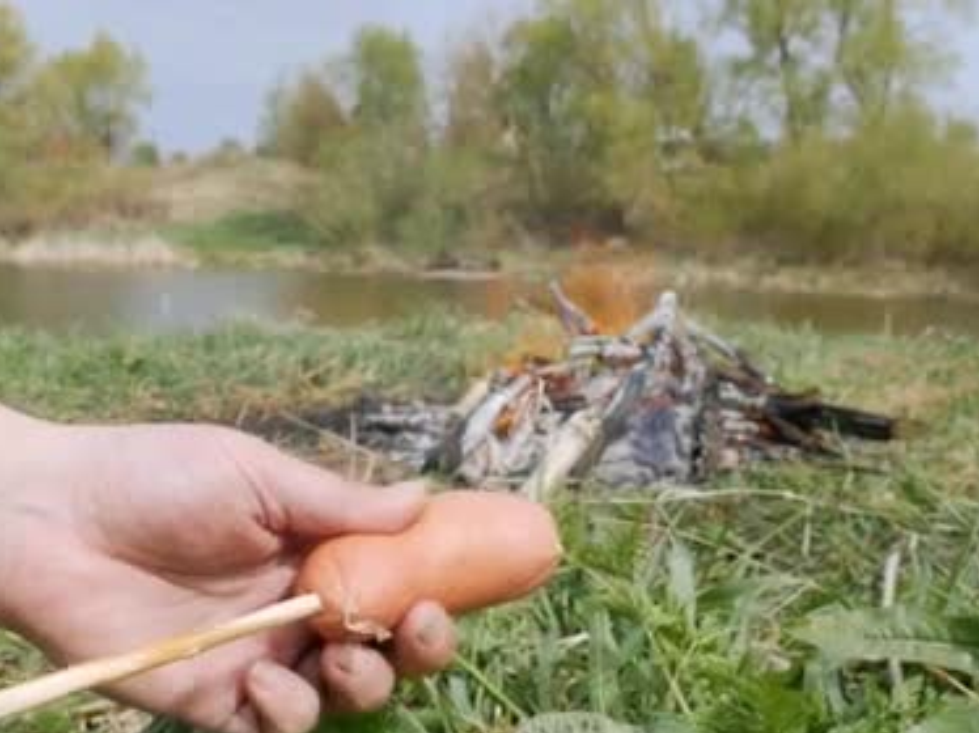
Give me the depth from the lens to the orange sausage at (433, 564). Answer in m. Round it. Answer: Roughly 0.50m.
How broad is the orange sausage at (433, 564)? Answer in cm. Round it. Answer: Around 4cm, I'd say.
